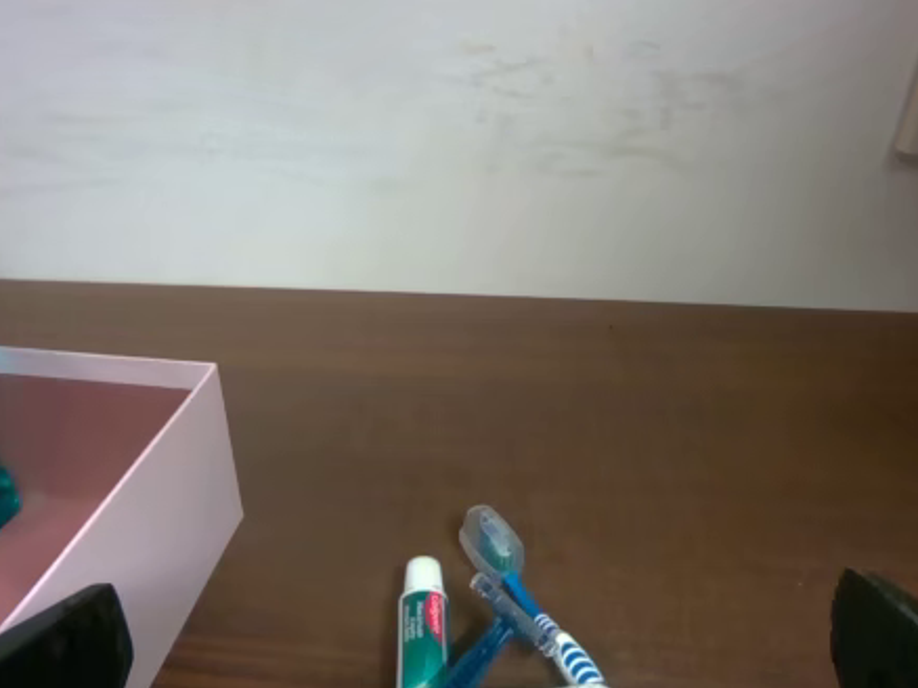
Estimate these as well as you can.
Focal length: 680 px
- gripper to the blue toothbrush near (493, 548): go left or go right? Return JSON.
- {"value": "right"}
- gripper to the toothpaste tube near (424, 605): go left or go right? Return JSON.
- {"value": "left"}
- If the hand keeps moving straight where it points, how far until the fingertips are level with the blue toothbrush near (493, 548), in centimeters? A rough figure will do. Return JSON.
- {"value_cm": 18}
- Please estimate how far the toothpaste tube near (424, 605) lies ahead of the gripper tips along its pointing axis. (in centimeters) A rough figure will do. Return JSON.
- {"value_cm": 14}
